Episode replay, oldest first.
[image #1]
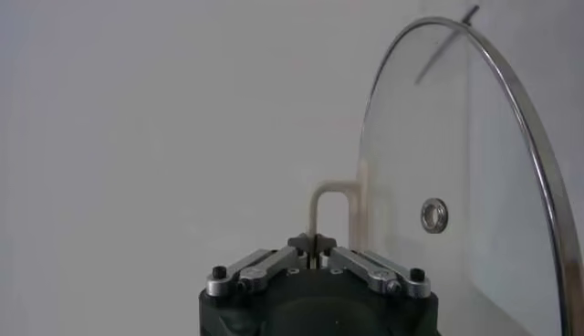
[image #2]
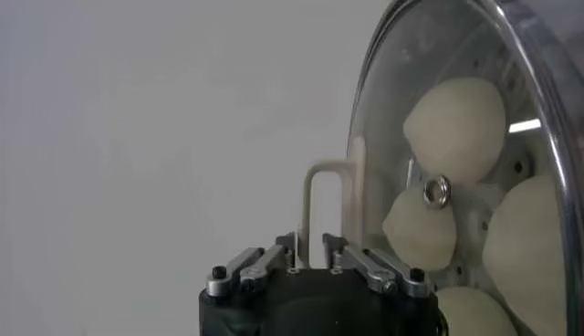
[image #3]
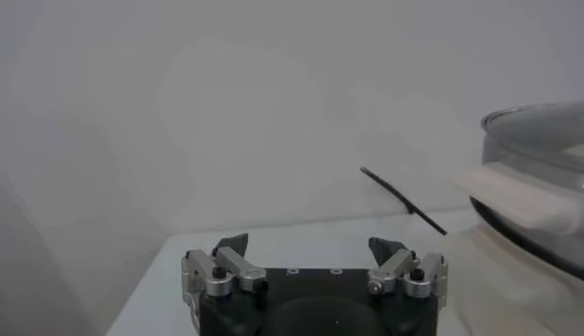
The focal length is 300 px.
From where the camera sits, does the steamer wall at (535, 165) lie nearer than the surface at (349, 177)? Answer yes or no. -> Yes.
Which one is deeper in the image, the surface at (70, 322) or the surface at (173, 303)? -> The surface at (70, 322).
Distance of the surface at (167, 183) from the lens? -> Roughly 49.5 cm.
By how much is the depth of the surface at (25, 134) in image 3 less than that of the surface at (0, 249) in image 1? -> 13.5 cm.
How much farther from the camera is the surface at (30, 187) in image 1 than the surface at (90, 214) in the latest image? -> 9.4 cm.
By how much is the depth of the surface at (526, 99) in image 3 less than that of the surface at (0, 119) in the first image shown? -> 8.1 cm.
